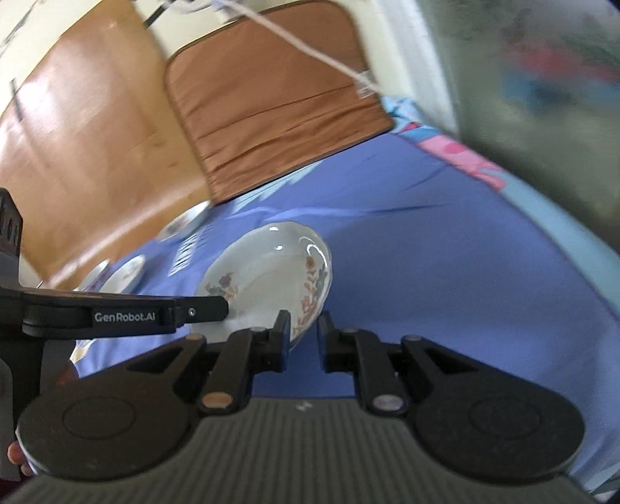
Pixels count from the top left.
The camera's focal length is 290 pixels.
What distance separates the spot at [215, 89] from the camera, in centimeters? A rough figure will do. 46
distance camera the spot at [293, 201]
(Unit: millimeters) 374
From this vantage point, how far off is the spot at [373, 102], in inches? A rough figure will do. 20
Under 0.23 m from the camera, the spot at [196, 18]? no
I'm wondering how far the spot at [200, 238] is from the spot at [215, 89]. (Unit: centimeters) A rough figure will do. 28
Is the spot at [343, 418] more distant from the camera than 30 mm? yes
